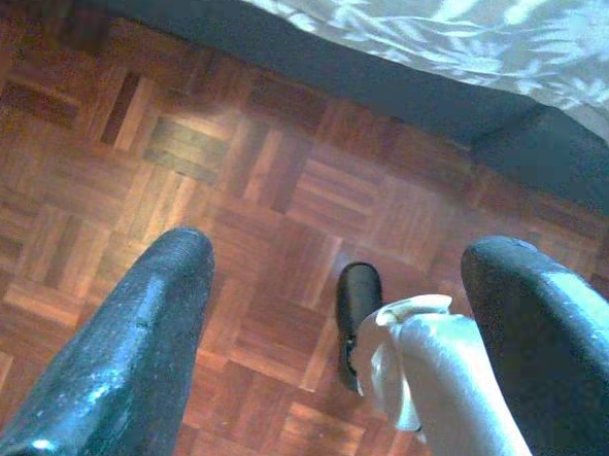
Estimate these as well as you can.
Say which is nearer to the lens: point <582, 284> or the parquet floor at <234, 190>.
Point <582, 284> is closer to the camera.
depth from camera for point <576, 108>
That's 411 mm.
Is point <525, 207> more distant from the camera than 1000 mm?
Nope
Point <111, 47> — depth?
About 676 mm from the camera.
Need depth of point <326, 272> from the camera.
About 673 mm.
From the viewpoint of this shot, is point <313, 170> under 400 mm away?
Nope
